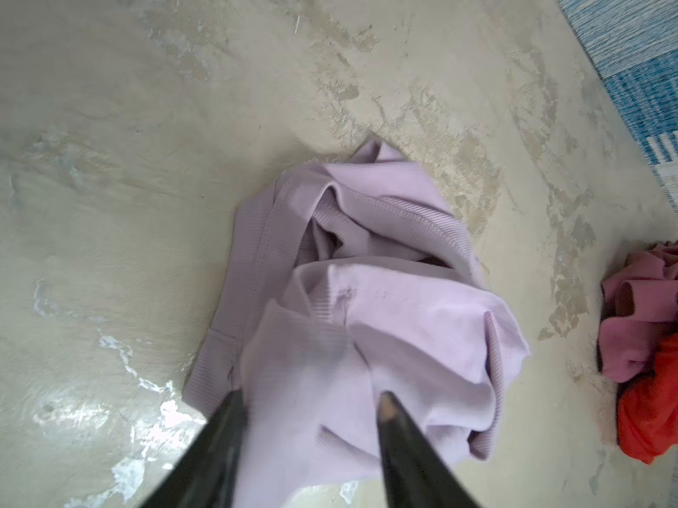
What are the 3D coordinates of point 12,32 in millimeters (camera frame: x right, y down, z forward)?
(-155, -98, 118)

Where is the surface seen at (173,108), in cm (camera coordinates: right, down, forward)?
(-9.6, -7.9, 15.4)

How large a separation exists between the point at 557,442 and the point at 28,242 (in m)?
0.532

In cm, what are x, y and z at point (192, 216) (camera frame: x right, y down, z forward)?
(-8.7, -2.1, 16.1)

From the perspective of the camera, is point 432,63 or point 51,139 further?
point 432,63

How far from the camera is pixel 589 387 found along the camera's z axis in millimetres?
419

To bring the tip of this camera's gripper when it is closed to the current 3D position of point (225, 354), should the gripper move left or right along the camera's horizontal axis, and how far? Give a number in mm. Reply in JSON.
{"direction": "left", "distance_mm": 59}

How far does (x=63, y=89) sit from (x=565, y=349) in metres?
0.524

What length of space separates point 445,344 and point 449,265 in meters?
0.049

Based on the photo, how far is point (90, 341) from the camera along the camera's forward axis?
13.8cm

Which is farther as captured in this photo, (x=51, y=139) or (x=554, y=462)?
(x=554, y=462)

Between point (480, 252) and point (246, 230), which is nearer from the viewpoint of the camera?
point (246, 230)

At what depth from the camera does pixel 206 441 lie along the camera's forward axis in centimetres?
7.0

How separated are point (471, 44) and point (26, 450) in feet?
1.392

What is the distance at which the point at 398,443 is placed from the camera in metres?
0.075

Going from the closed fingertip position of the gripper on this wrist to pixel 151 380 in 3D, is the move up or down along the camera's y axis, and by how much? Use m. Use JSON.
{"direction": "down", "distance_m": 0.018}

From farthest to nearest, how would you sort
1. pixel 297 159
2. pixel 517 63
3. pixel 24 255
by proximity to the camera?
pixel 517 63 > pixel 297 159 > pixel 24 255

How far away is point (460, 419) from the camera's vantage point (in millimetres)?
168

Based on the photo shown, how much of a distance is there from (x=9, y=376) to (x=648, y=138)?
785 millimetres

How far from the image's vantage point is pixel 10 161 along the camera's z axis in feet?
0.393

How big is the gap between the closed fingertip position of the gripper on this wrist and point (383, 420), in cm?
2.4

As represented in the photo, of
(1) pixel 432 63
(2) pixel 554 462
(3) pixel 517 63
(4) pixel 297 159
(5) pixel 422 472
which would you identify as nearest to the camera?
(5) pixel 422 472

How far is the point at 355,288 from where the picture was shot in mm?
152

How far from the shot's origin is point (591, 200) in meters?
0.410

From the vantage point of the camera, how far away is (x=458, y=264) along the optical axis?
0.652 feet

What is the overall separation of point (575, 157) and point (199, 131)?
1.457 feet

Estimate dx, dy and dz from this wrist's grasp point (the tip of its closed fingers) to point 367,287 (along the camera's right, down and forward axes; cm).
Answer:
(2.4, -3.2, 6.0)
